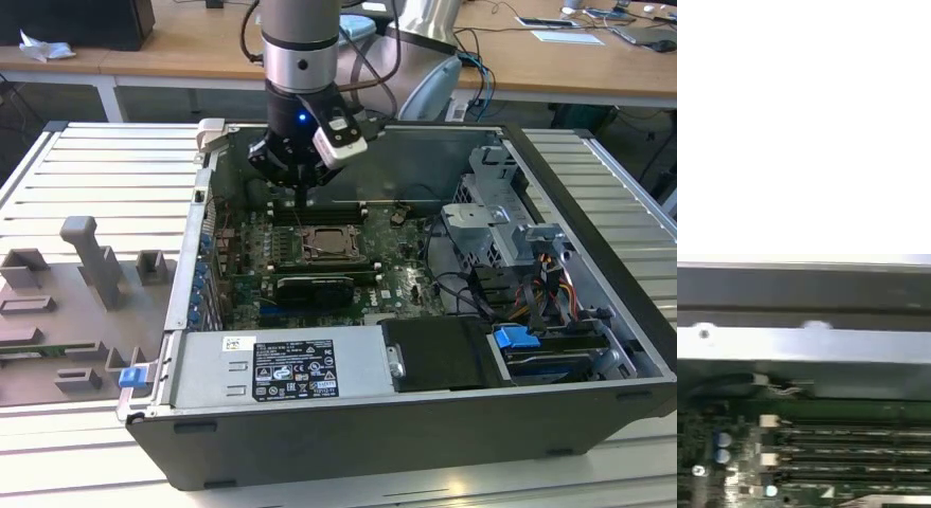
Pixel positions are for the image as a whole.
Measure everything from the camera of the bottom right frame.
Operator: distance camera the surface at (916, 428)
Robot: 22.5 cm
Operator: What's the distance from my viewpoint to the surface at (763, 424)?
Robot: 21.6 cm
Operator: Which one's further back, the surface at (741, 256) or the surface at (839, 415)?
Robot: the surface at (741, 256)
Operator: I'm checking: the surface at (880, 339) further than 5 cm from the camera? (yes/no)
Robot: yes
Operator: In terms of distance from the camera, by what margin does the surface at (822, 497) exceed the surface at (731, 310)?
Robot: 13.7 cm
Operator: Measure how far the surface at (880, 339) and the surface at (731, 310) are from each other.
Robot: 3.1 cm
